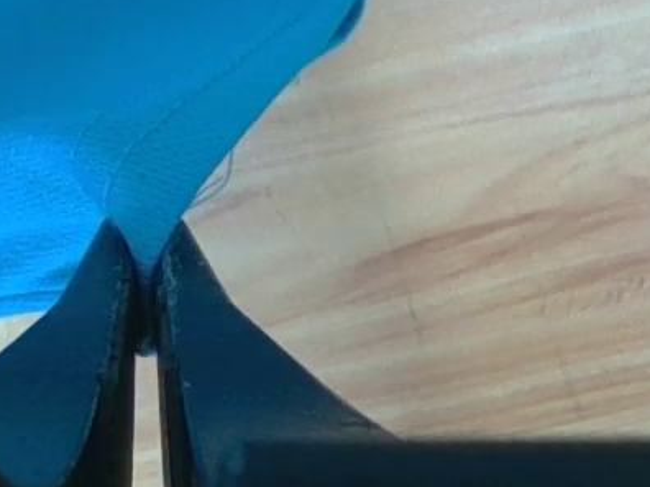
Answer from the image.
is pixel x=402, y=150 further away than 15in from cam
Answer: No
Is pixel x=248, y=381 more distant from the camera than 5in?
Answer: No
Estimate the camera's range to pixel x=265, y=312. Round it. Reply in plain English.
Answer: It's 10in away.
